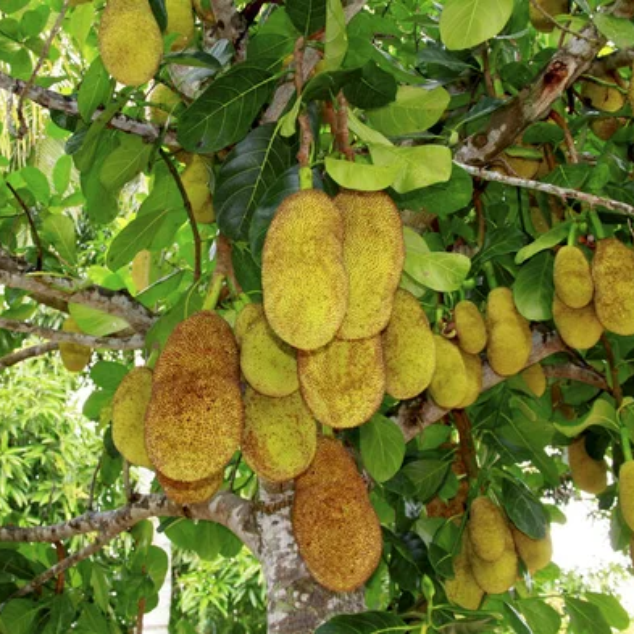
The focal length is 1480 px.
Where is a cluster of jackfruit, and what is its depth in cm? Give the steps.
Position in the image: (492, 555)
Edge pixels: (452, 602), (517, 528)
Size in the image = sqrt((517 - 452)^2 + (602 - 528)^2) = 98 px
Actual size: about 28.7 cm
Depth = focal length * actual size / size in the image = 1480 * 28.7 / 98 = 433.4 cm
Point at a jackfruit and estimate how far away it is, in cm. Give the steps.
Position in the image: (196, 400)
Edge pixels: (184, 481), (205, 310)
Size in the image = sqrt((205 - 184)^2 + (481 - 310)^2) = 172 px
Actual size: about 35.7 cm
Depth = focal length * actual size / size in the image = 1480 * 35.7 / 172 = 307.2 cm
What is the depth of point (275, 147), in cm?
328.4
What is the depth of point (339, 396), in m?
3.038
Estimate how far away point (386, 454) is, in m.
4.009
